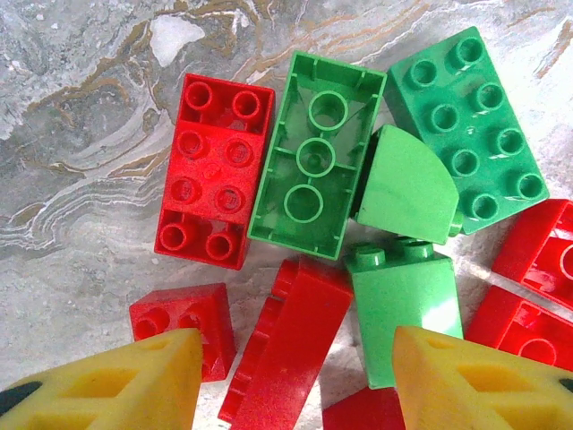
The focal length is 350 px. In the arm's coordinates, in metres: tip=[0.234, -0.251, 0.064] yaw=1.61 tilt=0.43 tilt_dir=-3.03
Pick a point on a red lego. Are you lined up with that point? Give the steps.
Red lego: pixel (291, 339)
Going straight down, the gripper lands at: (297, 325)
Offset right in the picture: about -0.002 m
Offset up in the picture: about -0.005 m
Picture right, in the arm's axes = (cos(yaw), sin(yaw)) = (cos(1.61), sin(1.61)) = (-0.039, 0.999)
Picture up, in the arm's axes = (-sin(yaw), cos(yaw)) = (-0.999, -0.039)
Move = offset right * picture right + offset up * picture up = -0.002 * (-0.039, 0.999) + (-0.005) * (-0.999, -0.039) = (0.005, -0.002) m
Target = tip + move = (0.234, -0.251) + (0.005, -0.002) = (0.239, -0.253) m
Length of the move = sqrt(0.005^2 + (-0.002)^2) = 0.005 m
Lined up (within 0.02 m)? 0.005 < 0.02, so yes
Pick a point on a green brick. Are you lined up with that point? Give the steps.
Green brick: pixel (405, 282)
Going straight down, the gripper lands at: (297, 325)
Offset right in the picture: about 0.034 m
Offset up in the picture: about 0.015 m
Picture right, in the arm's axes = (cos(yaw), sin(yaw)) = (cos(1.61), sin(1.61)) = (-0.039, 0.999)
Picture up, in the arm's axes = (-sin(yaw), cos(yaw)) = (-0.999, -0.039)
Move = offset right * picture right + offset up * picture up = 0.034 * (-0.039, 0.999) + 0.015 * (-0.999, -0.039) = (-0.016, 0.033) m
Target = tip + move = (0.234, -0.251) + (-0.016, 0.033) = (0.218, -0.218) m
Length of the move = sqrt((-0.016)^2 + 0.033^2) = 0.037 m
Lined up (within 0.02 m)? 0.037 >= 0.02, so no
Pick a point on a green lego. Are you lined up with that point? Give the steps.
Green lego: pixel (331, 98)
Going straight down, the gripper lands at: (297, 325)
Offset right in the picture: about 0.012 m
Offset up in the picture: about 0.074 m
Picture right, in the arm's axes = (cos(yaw), sin(yaw)) = (cos(1.61), sin(1.61)) = (-0.039, 0.999)
Picture up, in the arm's axes = (-sin(yaw), cos(yaw)) = (-0.999, -0.039)
Move = offset right * picture right + offset up * picture up = 0.012 * (-0.039, 0.999) + 0.074 * (-0.999, -0.039) = (-0.074, 0.009) m
Target = tip + move = (0.234, -0.251) + (-0.074, 0.009) = (0.160, -0.242) m
Length of the move = sqrt((-0.074)^2 + 0.009^2) = 0.075 m
Lined up (within 0.02 m)? 0.075 >= 0.02, so no
